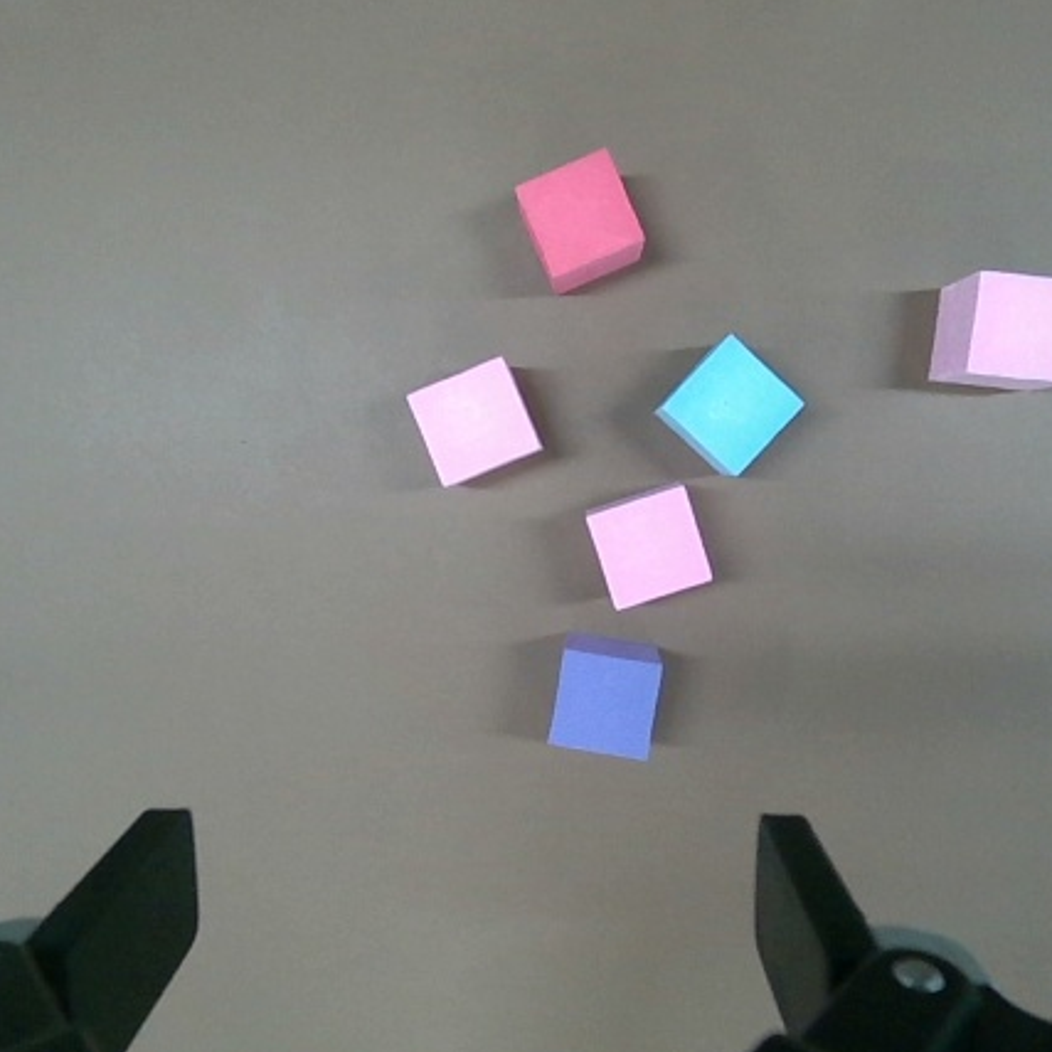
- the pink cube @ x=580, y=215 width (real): 6.2 centimetres
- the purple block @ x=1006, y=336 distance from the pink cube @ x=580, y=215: 25.8 centimetres
